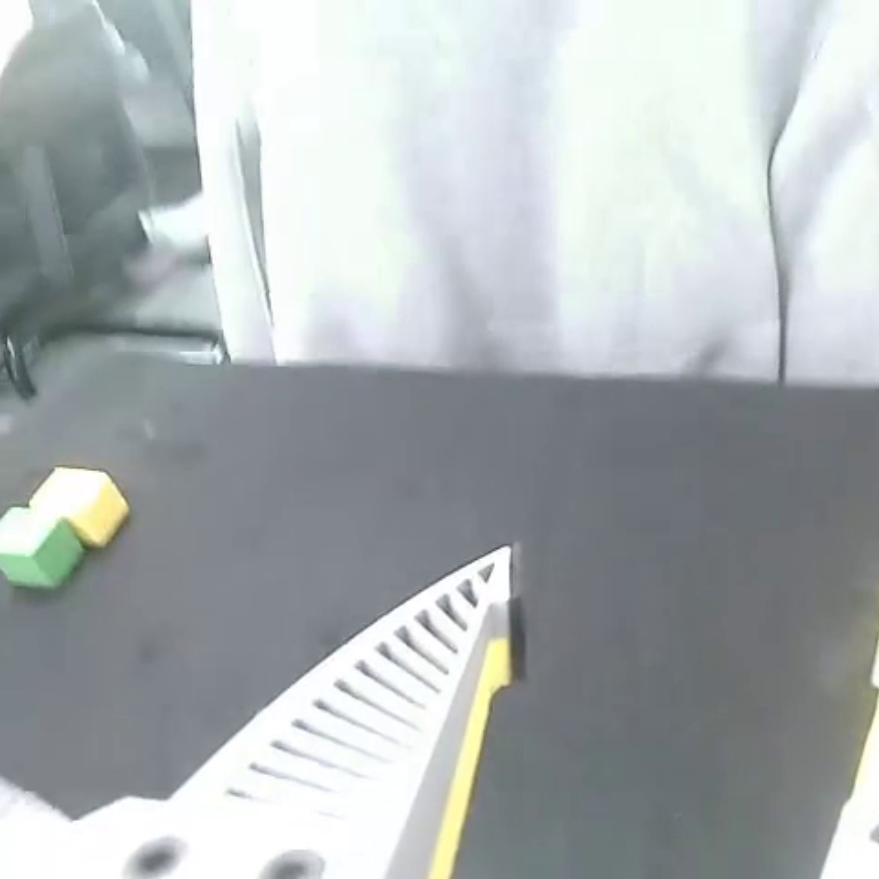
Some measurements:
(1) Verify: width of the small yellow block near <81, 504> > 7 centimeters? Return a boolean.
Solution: false
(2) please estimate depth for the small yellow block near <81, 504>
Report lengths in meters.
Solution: From the viewpoint of this photo, the small yellow block near <81, 504> is 0.495 meters away.
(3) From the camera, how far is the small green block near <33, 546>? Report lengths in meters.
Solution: The small green block near <33, 546> is at a depth of 0.470 meters.
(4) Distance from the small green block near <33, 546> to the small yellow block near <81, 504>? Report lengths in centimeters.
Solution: The real-world distance between the small yellow block near <81, 504> and the small green block near <33, 546> is approximately 3.5 centimeters.
